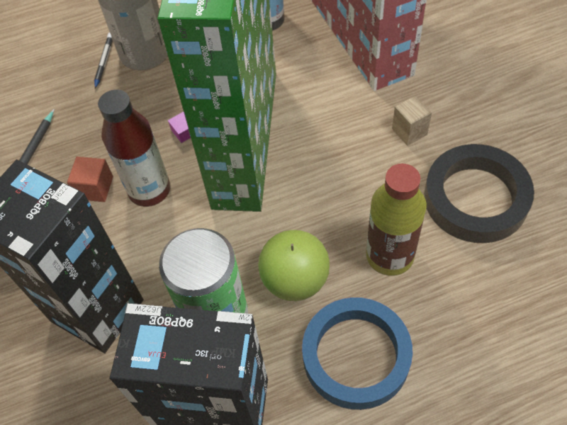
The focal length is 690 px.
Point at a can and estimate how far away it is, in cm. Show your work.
Location: (202, 272)
Endpoints: (165, 284), (237, 266)
Size in the image = sqrt((237 - 165)**2 + (284 - 266)**2) = 74 px
Real size ~ 6.2 cm
Distance from the camera = focal length * real size / size in the image = 690 * 6.2 / 74 = 57.8 cm
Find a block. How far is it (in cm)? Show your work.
Location: (91, 178)
Endpoints: (71, 171), (111, 184)
Size in the image = sqrt((111 - 71)**2 + (184 - 171)**2) = 42 px
Real size ~ 4.5 cm
Distance from the camera = focal length * real size / size in the image = 690 * 4.5 / 42 = 73.9 cm
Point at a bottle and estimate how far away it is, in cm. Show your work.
Location: (395, 221)
Endpoints: (370, 215), (422, 223)
Size in the image = sqrt((422 - 370)**2 + (223 - 215)**2) = 53 px
Real size ~ 4.7 cm
Distance from the camera = focal length * real size / size in the image = 690 * 4.7 / 53 = 61.2 cm
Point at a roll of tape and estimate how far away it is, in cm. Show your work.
Location: (375, 317)
Endpoints: (357, 297), (357, 409)
Size in the image = 409 - 297 = 112 px
Real size ~ 10.5 cm
Distance from the camera = focal length * real size / size in the image = 690 * 10.5 / 112 = 64.7 cm
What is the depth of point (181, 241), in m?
0.60
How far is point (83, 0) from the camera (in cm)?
94.8
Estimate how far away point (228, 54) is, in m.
0.55
